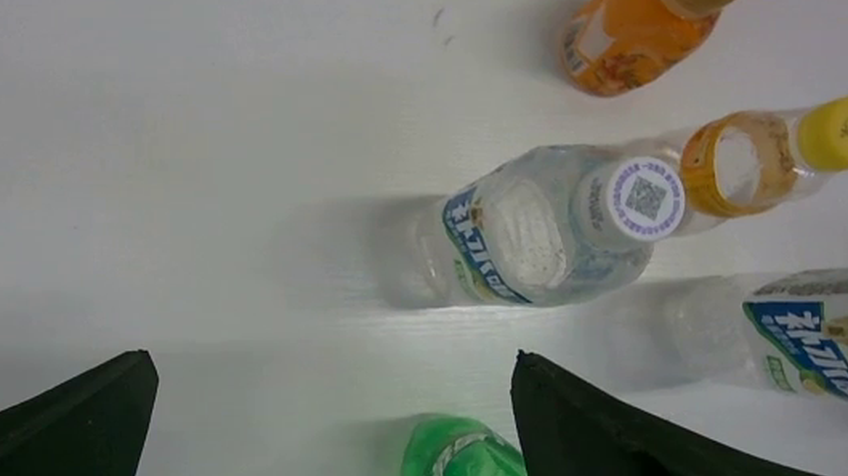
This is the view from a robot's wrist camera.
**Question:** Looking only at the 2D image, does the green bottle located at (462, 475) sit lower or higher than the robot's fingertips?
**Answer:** lower

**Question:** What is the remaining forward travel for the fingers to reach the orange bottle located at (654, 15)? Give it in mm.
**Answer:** ~241 mm

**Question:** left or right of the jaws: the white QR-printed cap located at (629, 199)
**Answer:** right

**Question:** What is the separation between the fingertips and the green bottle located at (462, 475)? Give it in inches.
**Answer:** ~6.5 in

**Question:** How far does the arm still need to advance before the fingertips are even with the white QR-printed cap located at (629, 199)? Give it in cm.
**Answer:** ~7.2 cm

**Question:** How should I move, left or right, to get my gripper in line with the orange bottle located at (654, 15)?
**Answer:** right

